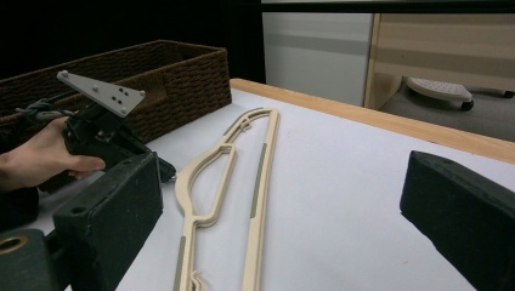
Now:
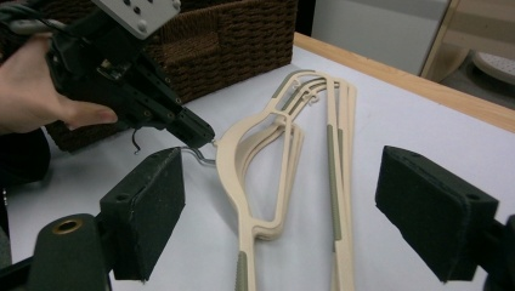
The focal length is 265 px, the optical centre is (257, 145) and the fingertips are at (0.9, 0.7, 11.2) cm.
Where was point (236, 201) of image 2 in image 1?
[184, 207]
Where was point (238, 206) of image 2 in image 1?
[185, 209]
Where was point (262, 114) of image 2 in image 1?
[214, 148]
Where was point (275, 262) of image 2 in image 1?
[211, 240]
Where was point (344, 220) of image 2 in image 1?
[261, 204]
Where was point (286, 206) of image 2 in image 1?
[220, 204]
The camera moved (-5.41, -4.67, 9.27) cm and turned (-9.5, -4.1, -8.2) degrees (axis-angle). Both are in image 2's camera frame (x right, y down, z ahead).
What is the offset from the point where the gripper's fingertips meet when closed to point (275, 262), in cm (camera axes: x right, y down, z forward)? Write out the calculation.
Match in image 1: (211, 240)
Lens distortion: small
With the camera's turn undone = (211, 240) rotated by (9.5, 4.1, 8.2) degrees = (222, 186)
Disparity in y = 186 - 262 = -76 px
Pixels from centre = 186 - 145 = 41 px
Depth = (focal length · move down - pixels from centre · move ahead) / disparity = (265 · (-4.67) - 41 · 9.27) / (-76) = (-1237.55 - 380.07) / (-76) = -1617.62 / (-76) = 21.3 cm
Right of the camera = (x - centre x) · depth / focal length = (275 - 257) · 21.3 / 265 = 1.4 cm
Down from the camera = (y - centre y) · depth / focal length = (262 - 145) · 21.3 / 265 = 9.4 cm
Offset = (right, down, depth) - fingertips = (1.4, 9.4, 21.3) - (0.9, 0.7, 11.2) = (0.5, 8.7, 10.1) cm
Between the fingers? no
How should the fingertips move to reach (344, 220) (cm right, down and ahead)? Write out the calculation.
Match in image 1: (261, 204)
Lens distortion: small
With the camera's turn undone = (261, 204) rotated by (9.5, 4.1, 8.2) degrees = (274, 161)
Disparity in x = 274 - 344 = -70 px
Pixels from centre = 274 - 257 = 17 px
Depth = (focal length · move right - pixels from centre · move ahead) / disparity = (265 · (-5.41) - 17 · 9.27) / (-70) = (-1433.65 - 157.59) / (-70) = -1591.24 / (-70) = 22.7 cm
Right of the camera = (x - centre x) · depth / focal length = (344 - 257) · 22.7 / 265 = 7.5 cm
Down from the camera = (y - centre y) · depth / focal length = (220 - 145) · 22.7 / 265 = 6.4 cm
Offset = (right, down, depth) - fingertips = (7.5, 6.4, 22.7) - (0.9, 0.7, 11.2) = (6.6, 5.7, 11.5) cm
Between the fingers? no
